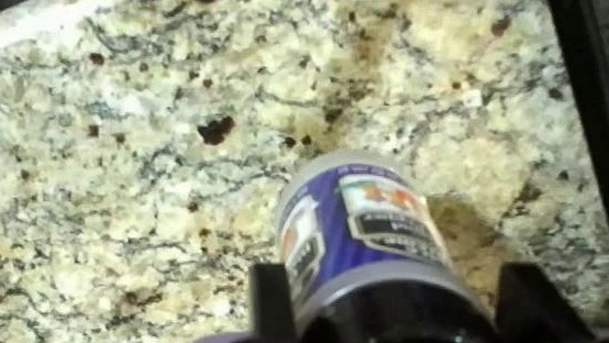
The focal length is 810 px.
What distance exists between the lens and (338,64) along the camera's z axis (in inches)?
12.49

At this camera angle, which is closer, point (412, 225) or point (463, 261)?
point (412, 225)

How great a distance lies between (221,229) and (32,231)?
78 millimetres

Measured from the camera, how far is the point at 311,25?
0.314 meters

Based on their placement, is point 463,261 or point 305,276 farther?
point 463,261

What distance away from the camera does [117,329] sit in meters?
0.336

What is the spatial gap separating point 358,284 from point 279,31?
0.170 metres

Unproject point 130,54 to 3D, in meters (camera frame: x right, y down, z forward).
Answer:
(-0.068, -0.045, 0.313)

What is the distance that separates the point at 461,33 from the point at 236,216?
11.2 centimetres

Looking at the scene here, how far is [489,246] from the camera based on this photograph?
335mm

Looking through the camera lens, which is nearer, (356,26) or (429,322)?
(429,322)

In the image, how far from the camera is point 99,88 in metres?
0.315

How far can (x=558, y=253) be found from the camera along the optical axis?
33.7cm

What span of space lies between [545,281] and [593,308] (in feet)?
0.661

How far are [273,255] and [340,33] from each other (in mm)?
93

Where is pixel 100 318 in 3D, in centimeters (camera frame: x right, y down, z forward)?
(-8.7, 6.2, 33.5)

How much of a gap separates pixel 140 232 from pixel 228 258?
0.124 feet

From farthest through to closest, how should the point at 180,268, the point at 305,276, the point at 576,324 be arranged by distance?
the point at 180,268
the point at 305,276
the point at 576,324

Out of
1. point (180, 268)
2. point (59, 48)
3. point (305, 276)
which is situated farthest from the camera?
point (180, 268)

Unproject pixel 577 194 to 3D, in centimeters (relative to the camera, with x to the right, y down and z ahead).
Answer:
(10.9, 1.0, 33.1)

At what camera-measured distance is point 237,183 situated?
1.067ft

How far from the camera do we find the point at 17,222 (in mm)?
325

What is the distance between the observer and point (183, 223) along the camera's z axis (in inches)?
12.90
